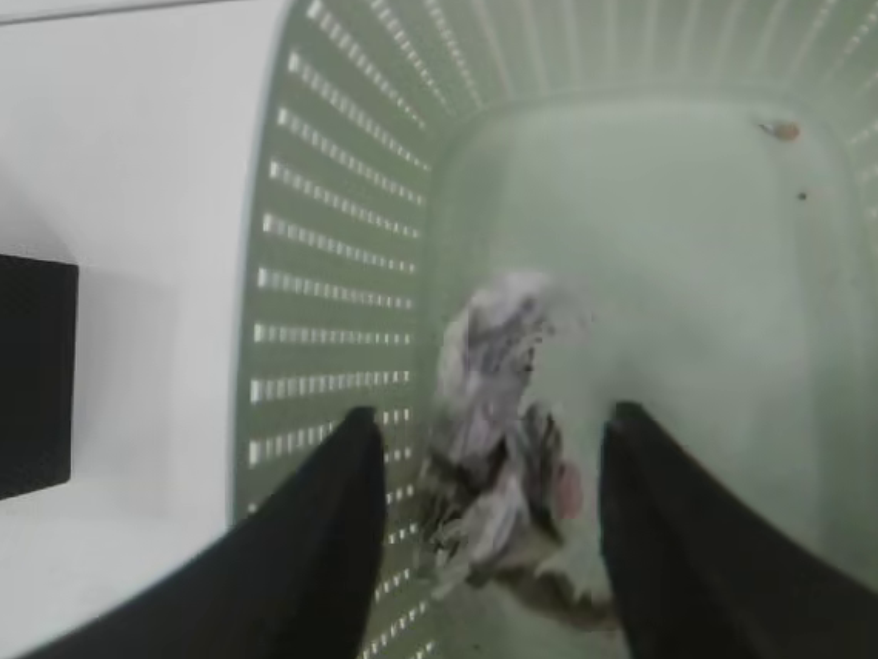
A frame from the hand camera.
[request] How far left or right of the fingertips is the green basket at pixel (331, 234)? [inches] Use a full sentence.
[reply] Taken left-right from the claw, the green basket at pixel (331, 234) is located 1.4 inches left.
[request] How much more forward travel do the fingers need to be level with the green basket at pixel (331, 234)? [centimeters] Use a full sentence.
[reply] The approach-axis offset between the TCP and the green basket at pixel (331, 234) is 6.8 centimeters.
